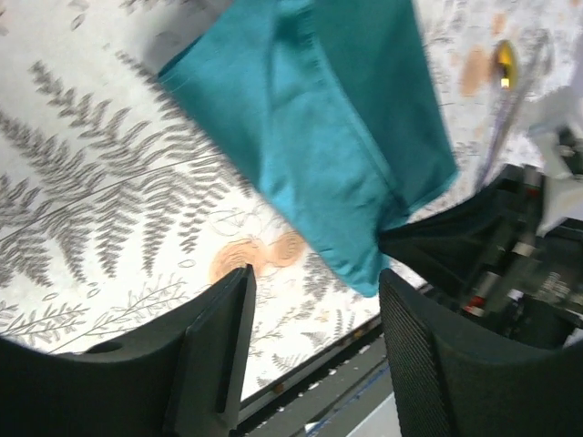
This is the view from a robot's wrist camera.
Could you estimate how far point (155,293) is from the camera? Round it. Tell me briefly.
Approximately 8 in.
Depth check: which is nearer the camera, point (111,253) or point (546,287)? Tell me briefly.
Point (111,253), by the look of it.
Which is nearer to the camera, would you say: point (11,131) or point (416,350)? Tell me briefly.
That would be point (416,350).
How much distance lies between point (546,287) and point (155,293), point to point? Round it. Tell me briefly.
About 10 in.
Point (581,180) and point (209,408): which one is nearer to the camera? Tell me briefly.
The nearer one is point (209,408).
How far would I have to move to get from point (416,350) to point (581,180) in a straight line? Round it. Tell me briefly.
Just about 7 in.
